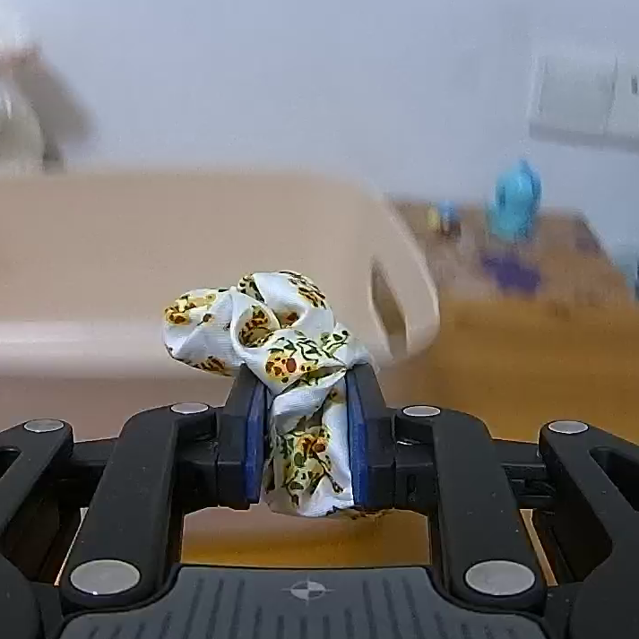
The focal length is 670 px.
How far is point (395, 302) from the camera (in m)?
0.36
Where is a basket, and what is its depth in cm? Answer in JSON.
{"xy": [97, 263], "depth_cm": 42.7}
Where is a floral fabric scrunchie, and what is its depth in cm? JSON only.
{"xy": [280, 339], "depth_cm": 13.3}
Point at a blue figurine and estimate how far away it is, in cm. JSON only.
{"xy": [518, 200], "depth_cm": 61.1}
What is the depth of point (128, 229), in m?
0.42
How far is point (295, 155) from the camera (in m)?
0.70
